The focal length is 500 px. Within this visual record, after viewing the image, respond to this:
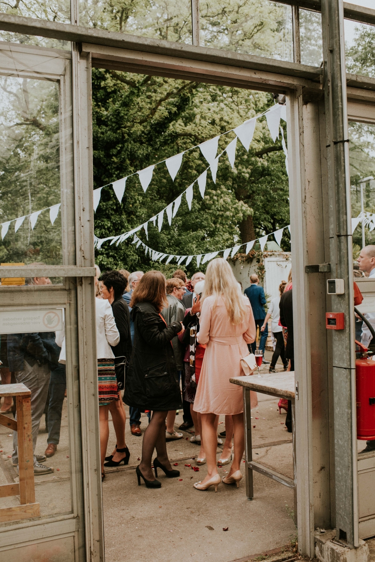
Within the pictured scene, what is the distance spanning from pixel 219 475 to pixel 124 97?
1383 centimetres

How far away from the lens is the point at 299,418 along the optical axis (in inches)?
125

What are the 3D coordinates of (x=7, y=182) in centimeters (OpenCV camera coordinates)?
(-88, -48, 244)

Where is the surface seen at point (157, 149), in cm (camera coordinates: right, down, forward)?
(-102, -444, 1675)

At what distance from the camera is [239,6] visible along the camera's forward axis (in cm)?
297

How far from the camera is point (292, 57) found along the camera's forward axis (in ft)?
10.5

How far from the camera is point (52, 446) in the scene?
2562 mm

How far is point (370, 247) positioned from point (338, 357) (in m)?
0.93

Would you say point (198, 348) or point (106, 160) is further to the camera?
point (106, 160)

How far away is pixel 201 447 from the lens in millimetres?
4918

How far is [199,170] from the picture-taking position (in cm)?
1894

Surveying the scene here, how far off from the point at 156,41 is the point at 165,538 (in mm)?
3156

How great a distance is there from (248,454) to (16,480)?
2146 millimetres

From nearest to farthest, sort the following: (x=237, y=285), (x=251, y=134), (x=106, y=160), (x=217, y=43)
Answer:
(x=217, y=43), (x=237, y=285), (x=251, y=134), (x=106, y=160)

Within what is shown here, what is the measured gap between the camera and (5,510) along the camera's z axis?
2.44m

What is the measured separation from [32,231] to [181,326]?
2.14 metres

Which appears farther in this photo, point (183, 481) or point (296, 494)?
point (183, 481)

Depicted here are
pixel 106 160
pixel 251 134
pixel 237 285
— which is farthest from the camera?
pixel 106 160

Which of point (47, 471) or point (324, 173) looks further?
point (324, 173)

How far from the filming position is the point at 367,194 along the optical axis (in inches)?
137

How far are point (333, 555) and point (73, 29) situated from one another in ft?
10.7

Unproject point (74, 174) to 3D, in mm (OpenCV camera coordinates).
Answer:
(-589, -552, 2586)

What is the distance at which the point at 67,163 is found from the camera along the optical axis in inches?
102
